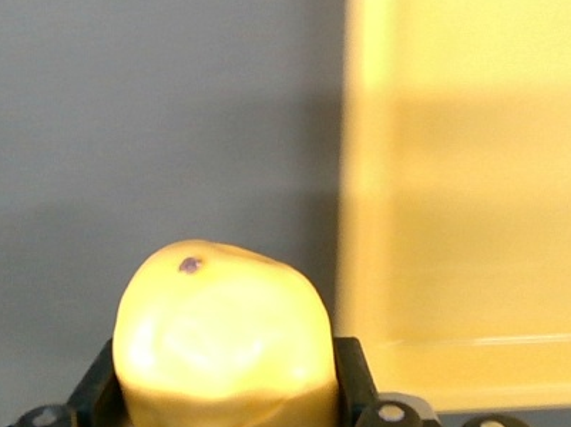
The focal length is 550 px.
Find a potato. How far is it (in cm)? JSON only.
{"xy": [222, 359], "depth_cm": 12.6}
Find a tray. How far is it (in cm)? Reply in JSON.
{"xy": [537, 117], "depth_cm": 27.3}
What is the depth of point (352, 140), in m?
0.248
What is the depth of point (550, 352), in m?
0.305
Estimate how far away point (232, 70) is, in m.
0.262
